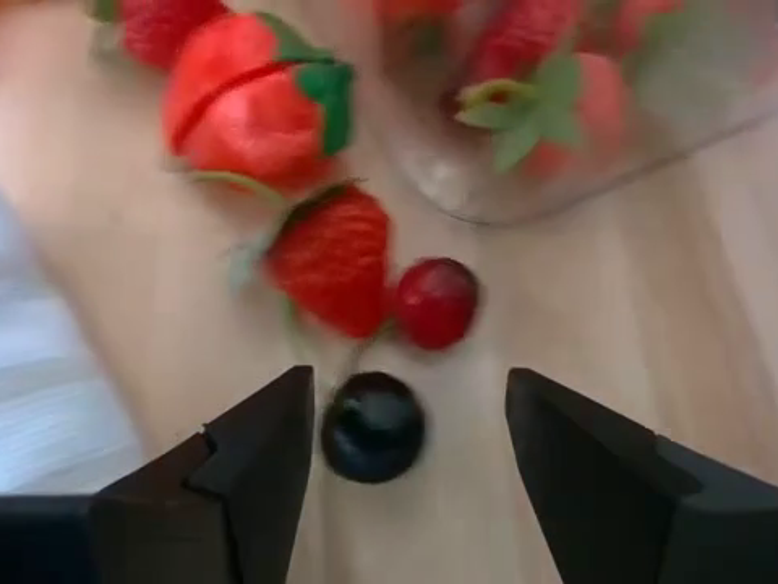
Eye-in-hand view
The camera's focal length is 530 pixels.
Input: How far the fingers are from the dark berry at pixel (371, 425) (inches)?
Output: 0.5 inches
